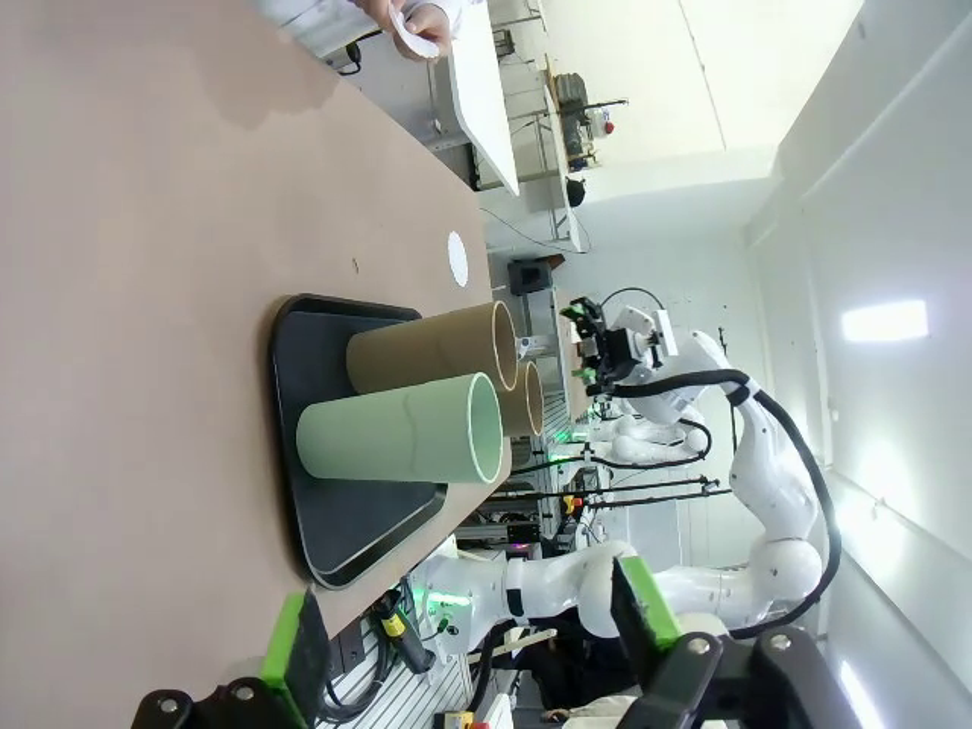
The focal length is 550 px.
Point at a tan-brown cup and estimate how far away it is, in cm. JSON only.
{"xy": [467, 340], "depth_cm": 48.0}
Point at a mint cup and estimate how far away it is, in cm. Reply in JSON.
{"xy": [433, 432], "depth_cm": 38.5}
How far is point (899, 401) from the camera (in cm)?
238.4
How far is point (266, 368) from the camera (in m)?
0.420
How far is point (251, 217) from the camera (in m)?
0.414
